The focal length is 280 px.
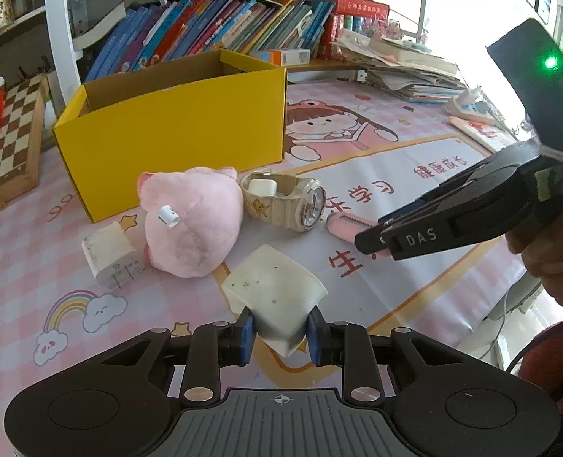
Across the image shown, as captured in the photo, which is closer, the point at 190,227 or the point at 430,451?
the point at 430,451

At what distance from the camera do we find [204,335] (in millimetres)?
88

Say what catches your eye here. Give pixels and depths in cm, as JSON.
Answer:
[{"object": "white sponge block", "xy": [275, 288], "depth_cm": 13.9}, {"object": "yellow box", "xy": [175, 132], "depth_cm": 24.8}, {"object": "counter", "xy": [415, 303], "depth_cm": 20.3}, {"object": "pink plush", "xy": [192, 223], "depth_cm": 17.4}]

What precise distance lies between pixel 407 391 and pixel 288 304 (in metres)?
0.081

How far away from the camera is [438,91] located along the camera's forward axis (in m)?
0.563

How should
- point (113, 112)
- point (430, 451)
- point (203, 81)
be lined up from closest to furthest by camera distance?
point (430, 451), point (113, 112), point (203, 81)

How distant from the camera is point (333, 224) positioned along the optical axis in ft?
0.846

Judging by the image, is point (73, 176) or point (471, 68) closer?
point (73, 176)

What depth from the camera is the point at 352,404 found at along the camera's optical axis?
2.20 inches

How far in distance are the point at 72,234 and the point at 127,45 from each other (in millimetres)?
449

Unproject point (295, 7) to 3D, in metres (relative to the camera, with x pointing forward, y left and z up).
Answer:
(0.548, -0.034, 0.554)

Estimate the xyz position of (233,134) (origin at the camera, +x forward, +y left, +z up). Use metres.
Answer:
(0.282, 0.050, 0.098)

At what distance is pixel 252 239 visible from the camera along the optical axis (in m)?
0.248

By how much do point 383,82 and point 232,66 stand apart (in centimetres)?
40.1

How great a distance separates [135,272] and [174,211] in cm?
8.2

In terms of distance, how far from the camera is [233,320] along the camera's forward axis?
191 mm

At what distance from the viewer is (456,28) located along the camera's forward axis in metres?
0.573

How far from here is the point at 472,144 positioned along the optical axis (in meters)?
0.440
